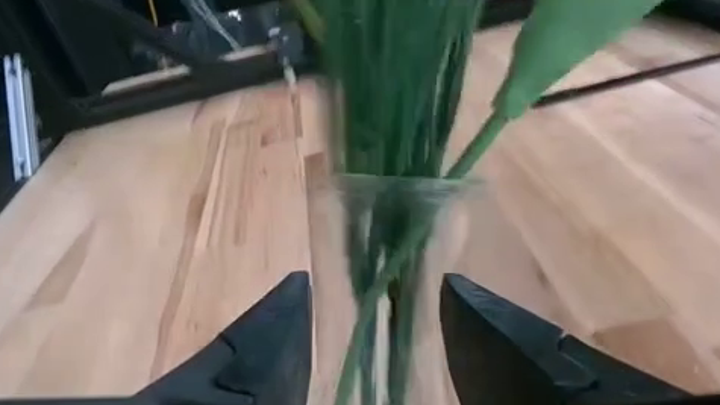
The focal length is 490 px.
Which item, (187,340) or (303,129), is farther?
(303,129)

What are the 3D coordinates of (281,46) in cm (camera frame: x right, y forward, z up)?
(-10.6, 65.4, 20.9)

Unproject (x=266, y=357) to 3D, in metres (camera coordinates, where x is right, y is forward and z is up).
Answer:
(-0.013, 0.067, -0.021)

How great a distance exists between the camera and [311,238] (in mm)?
344

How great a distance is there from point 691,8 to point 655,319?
0.43m

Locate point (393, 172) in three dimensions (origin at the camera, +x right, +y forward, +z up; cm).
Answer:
(0.8, 11.6, 0.7)

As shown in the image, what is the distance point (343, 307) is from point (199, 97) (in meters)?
0.45

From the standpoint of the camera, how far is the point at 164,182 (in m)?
0.46

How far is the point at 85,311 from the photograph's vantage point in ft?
1.06

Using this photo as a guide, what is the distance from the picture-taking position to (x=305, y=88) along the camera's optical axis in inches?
23.32

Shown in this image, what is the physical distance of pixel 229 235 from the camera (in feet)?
1.21

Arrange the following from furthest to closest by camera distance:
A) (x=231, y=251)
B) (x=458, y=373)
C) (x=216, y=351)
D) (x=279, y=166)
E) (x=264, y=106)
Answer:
(x=264, y=106) > (x=279, y=166) > (x=231, y=251) > (x=458, y=373) > (x=216, y=351)

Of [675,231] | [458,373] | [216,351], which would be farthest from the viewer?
[675,231]

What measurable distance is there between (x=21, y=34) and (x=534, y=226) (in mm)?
610

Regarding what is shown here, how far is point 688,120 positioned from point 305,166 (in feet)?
0.98

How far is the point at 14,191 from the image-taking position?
0.51 meters

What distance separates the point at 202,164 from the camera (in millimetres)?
476

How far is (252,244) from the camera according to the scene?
1.157ft

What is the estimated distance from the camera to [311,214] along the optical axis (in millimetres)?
370

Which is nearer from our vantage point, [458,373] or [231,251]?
[458,373]

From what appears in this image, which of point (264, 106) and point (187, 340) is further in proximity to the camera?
point (264, 106)

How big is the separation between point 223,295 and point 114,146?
34.3cm

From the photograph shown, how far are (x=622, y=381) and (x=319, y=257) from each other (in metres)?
0.27
